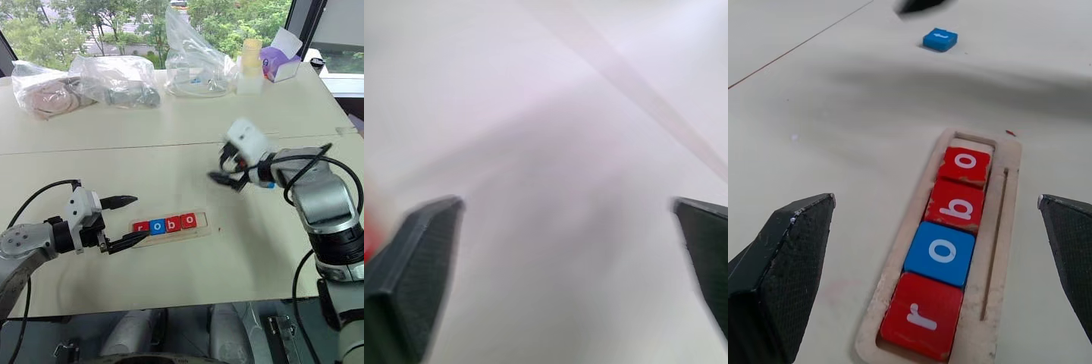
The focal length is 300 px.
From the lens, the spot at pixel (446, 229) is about 3.2 in away.
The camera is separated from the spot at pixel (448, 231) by 3.3 in.
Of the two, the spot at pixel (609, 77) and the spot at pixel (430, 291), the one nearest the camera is the spot at pixel (430, 291).
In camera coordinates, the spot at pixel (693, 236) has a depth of 3.6 in.
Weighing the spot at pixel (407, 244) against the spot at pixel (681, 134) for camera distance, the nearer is the spot at pixel (407, 244).
